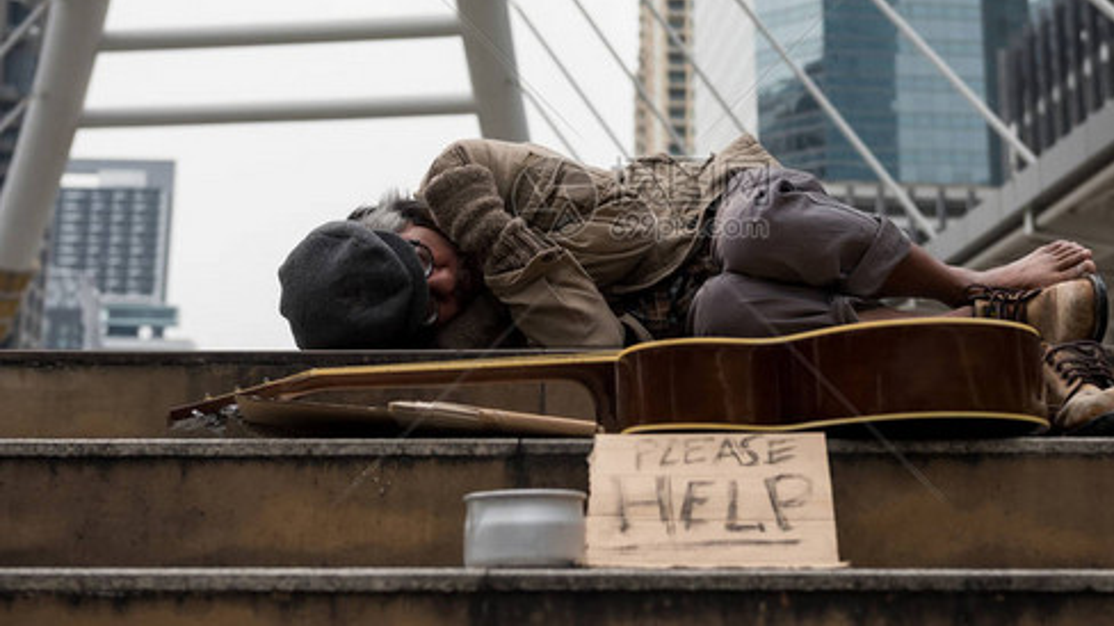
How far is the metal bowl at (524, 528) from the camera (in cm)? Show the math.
Edges: (463, 528), (585, 528)
True size ≈ 15.8 cm
Size in pixels = 585 − 463 = 122 px
Focal length ≈ 1560 px
Depth = focal length × true size ÷ size in pixels = 1560 × 15.8 ÷ 122 = 202.0 cm
